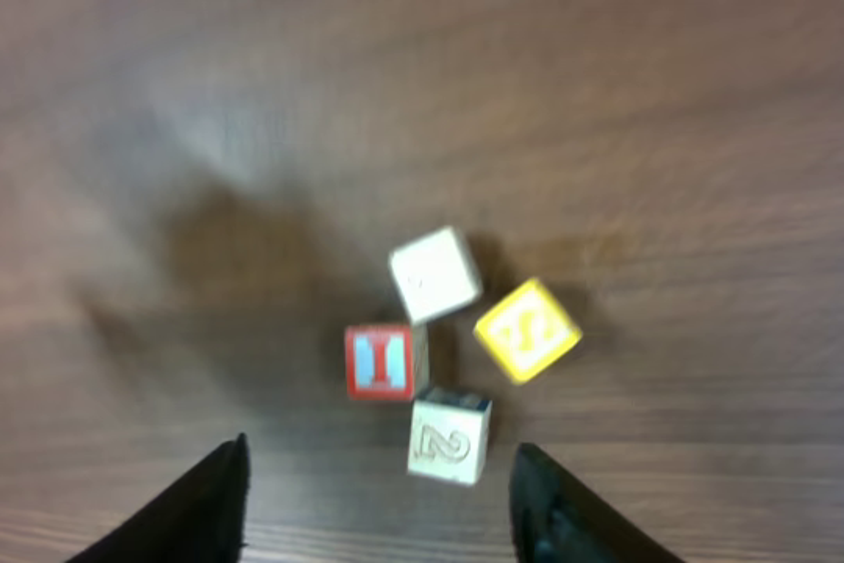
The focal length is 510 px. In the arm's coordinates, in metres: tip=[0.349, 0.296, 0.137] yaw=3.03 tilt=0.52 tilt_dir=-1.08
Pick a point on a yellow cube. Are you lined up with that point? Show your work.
Yellow cube: at (529, 333)
Spot straight below the gripper: (478, 355)
Gap right in the image ≈ 0.023 m
Gap up in the image ≈ 0.014 m
Image right, in the arm's axes = (cos(yaw), sin(yaw)) = (cos(3.03), sin(3.03)) = (-0.994, 0.111)
Image up, in the arm's axes = (-sin(yaw), cos(yaw)) = (-0.111, -0.994)
Move = gap right × image right + gap up × image up = 0.023 × (-0.994, 0.111) + 0.014 × (-0.111, -0.994) = (-0.024, -0.011) m
Target = tip + move = (0.349, 0.296) + (-0.024, -0.011) = (0.325, 0.285) m
Distance to move = √((-0.024)² + (-0.011)²) = 0.026 m
Lined up (within 0.02 m)? 0.026 ≥ 0.02, so no
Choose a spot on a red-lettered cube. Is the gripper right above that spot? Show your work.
Red-lettered cube: at (386, 346)
Spot straight below the gripper: (478, 355)
Gap right in the image ≈ -0.035 m
Gap up in the image ≈ 0.006 m
Image right, in the arm's axes = (cos(yaw), sin(yaw)) = (cos(3.03), sin(3.03)) = (-0.994, 0.111)
Image up, in the arm's axes = (-sin(yaw), cos(yaw)) = (-0.111, -0.994)
Move = gap right × image right + gap up × image up = -0.035 × (-0.994, 0.111) + 0.006 × (-0.111, -0.994) = (0.034, -0.010) m
Target = tip + move = (0.349, 0.296) + (0.034, -0.010) = (0.383, 0.286) m
Distance to move = √(0.034² + (-0.010)²) = 0.035 m
Lined up (within 0.02 m)? 0.035 ≥ 0.02, so no
